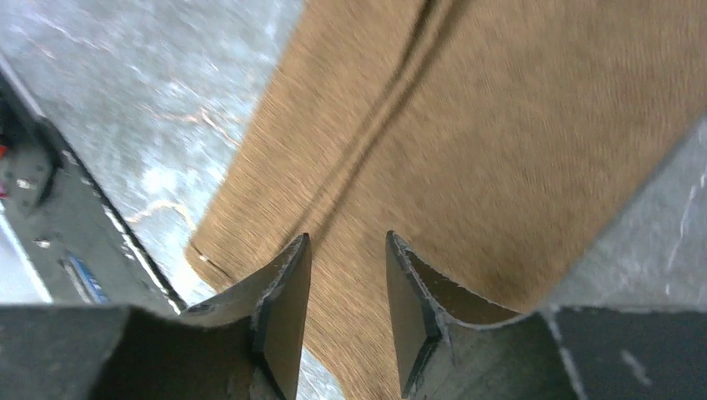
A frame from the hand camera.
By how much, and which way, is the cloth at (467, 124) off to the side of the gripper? right: 5.2 cm
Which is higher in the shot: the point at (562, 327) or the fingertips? the fingertips
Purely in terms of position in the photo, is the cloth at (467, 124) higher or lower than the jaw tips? higher
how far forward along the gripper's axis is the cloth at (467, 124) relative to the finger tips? roughly 4.5 cm
